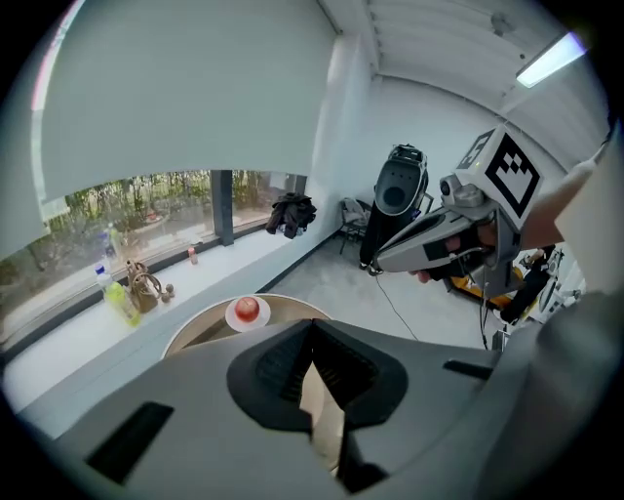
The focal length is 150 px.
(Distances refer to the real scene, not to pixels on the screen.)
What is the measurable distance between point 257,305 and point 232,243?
710 mm

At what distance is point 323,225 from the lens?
1873 millimetres

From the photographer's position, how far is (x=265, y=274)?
1100 millimetres

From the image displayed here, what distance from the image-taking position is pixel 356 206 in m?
2.127

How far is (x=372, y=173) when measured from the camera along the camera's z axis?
2089mm

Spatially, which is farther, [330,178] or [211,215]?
[330,178]

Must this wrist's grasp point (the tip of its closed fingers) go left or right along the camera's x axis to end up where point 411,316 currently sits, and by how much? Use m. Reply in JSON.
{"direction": "right", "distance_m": 0.979}

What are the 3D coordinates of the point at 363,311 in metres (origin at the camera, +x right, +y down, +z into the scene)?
(0.459, 0.553, 1.223)

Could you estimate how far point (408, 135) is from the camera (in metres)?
1.668

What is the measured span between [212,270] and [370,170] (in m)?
2.437

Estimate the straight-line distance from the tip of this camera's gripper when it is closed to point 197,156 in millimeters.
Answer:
851

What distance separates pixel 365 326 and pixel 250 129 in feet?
5.281

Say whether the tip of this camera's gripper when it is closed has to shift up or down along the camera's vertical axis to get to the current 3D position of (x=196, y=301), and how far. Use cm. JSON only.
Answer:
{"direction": "down", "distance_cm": 20.1}

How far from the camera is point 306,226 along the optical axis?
1.468 metres

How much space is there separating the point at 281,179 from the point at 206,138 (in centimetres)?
92.8

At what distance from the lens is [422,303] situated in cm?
140.3

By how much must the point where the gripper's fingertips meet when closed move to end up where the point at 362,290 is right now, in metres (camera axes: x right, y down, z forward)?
(0.516, 0.378, 1.352)

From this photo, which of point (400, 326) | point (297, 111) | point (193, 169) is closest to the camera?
point (193, 169)

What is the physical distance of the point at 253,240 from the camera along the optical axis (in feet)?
3.688

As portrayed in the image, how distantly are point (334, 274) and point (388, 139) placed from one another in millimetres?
2197

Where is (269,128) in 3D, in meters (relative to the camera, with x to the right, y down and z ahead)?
(-0.283, -0.811, 0.807)

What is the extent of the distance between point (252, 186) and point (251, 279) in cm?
76.2

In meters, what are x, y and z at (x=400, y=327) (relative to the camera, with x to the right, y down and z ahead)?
(0.778, 0.691, 1.096)

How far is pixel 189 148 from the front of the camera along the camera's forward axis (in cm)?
47.7

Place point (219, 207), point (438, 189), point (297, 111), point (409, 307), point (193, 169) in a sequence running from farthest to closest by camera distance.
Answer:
point (438, 189) > point (409, 307) > point (297, 111) > point (219, 207) > point (193, 169)

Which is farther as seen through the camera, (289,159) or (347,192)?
(347,192)

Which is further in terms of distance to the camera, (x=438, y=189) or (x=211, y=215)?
(x=438, y=189)
